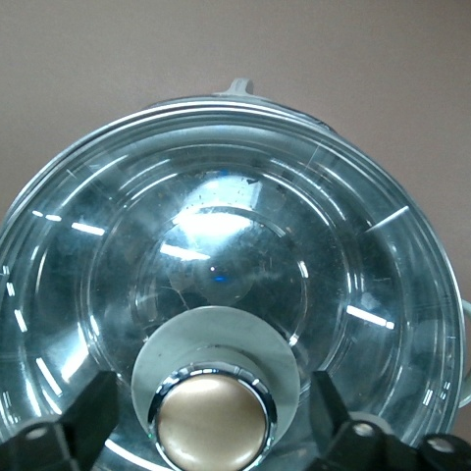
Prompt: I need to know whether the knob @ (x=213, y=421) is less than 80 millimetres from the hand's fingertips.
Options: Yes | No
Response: Yes

